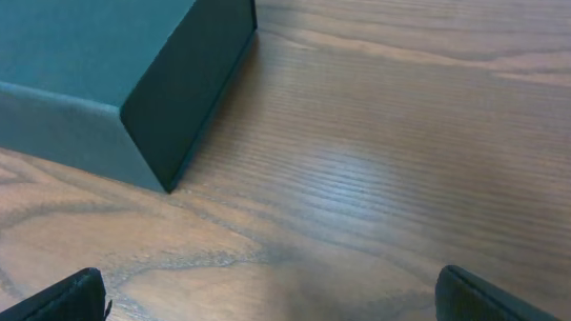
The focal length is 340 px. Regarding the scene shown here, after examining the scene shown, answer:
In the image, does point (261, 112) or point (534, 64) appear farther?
point (534, 64)

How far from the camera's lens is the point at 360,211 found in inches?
8.36

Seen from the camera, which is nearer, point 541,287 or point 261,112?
point 541,287

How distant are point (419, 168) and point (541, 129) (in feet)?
0.306

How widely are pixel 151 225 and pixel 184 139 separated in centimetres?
5.9

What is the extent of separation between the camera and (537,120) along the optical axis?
24.8cm

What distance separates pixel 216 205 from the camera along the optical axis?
21.6 centimetres

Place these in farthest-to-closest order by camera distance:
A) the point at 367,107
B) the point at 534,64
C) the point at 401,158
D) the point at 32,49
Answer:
the point at 534,64
the point at 367,107
the point at 401,158
the point at 32,49

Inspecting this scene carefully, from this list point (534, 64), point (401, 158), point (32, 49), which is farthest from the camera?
point (534, 64)

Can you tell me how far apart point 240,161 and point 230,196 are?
27mm

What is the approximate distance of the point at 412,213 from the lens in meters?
0.211

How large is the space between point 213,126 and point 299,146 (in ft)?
0.216

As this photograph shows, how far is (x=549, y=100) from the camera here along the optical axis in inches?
10.17

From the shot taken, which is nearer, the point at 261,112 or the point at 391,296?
the point at 391,296

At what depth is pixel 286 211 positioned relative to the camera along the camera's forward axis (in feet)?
0.699

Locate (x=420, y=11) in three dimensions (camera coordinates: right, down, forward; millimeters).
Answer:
(123, -138, 324)

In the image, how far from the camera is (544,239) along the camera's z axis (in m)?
0.200

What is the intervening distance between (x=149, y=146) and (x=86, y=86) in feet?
0.142

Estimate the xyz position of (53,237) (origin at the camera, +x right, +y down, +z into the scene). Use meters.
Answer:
(-0.148, 0.049, 0.206)

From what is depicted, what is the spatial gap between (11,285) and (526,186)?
31.9cm

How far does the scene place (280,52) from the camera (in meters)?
0.297

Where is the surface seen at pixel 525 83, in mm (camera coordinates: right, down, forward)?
(181, -58, 268)

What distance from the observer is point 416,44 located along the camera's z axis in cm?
29.7
